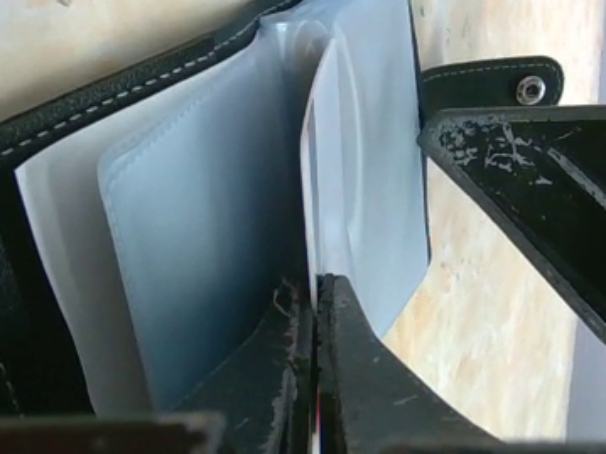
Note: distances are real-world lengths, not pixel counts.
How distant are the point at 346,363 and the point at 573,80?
428 millimetres

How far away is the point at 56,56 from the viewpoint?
0.105m

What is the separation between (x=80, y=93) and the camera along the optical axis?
4.23 inches

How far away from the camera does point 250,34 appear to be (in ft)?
0.471

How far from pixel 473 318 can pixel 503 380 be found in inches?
3.09

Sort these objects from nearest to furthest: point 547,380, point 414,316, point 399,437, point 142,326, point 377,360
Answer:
point 399,437, point 377,360, point 142,326, point 414,316, point 547,380

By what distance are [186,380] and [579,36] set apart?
0.425 metres

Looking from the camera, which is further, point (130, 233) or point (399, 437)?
point (130, 233)

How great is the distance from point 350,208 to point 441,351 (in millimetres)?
115

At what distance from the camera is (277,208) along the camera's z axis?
0.157m

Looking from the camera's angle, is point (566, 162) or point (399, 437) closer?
point (399, 437)

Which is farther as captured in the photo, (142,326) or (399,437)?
(142,326)

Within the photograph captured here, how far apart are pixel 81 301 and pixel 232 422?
0.042 m

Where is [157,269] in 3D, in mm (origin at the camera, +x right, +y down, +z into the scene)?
(-24, 7, 123)

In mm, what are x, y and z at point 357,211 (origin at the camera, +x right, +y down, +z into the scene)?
(14, -4, 190)

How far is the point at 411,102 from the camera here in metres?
0.212

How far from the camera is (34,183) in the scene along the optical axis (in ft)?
0.324

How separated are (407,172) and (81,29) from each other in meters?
0.125

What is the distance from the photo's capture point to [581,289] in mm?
185

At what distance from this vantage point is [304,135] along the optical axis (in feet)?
0.521

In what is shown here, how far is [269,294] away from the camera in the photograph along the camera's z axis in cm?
15.6

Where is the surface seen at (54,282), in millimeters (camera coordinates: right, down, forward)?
(-35, 8, 103)

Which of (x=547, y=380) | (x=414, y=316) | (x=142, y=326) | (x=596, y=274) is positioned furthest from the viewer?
(x=547, y=380)
